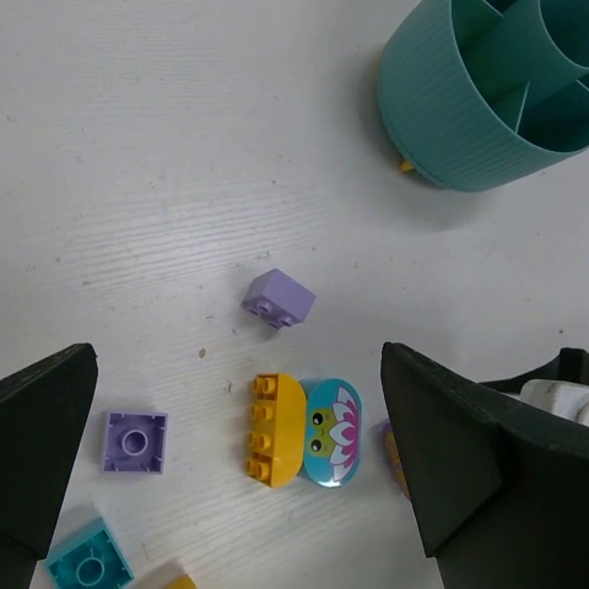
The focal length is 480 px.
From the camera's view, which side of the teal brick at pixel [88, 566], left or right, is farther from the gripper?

left

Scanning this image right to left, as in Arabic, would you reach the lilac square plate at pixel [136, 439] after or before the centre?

after

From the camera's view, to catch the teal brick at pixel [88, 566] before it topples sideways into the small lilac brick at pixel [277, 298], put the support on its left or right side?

right

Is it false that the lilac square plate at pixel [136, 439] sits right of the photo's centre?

yes

